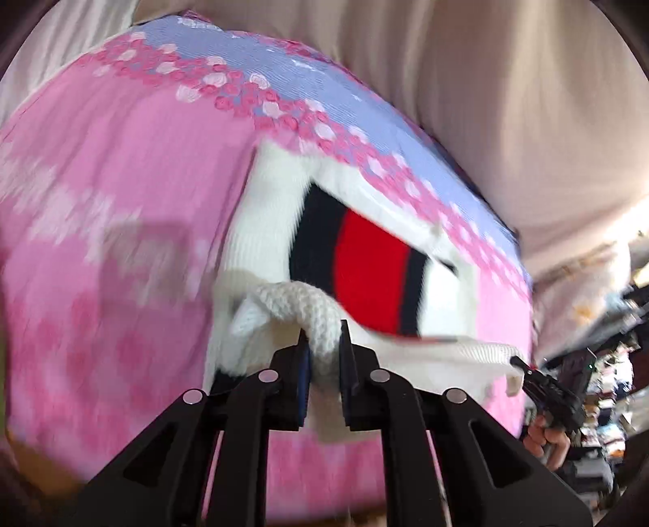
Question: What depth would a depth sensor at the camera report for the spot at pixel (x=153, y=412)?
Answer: Approx. 0.151 meters

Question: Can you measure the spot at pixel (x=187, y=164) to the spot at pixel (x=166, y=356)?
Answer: Approx. 0.193 meters

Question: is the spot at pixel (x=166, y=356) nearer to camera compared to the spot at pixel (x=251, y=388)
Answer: No

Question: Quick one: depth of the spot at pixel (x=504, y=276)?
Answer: Approx. 0.619 meters

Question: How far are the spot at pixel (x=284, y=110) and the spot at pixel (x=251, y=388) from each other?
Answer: Approx. 0.367 meters

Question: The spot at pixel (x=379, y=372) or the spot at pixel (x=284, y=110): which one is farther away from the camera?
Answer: The spot at pixel (x=284, y=110)

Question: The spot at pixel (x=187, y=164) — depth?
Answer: Approx. 0.224 meters

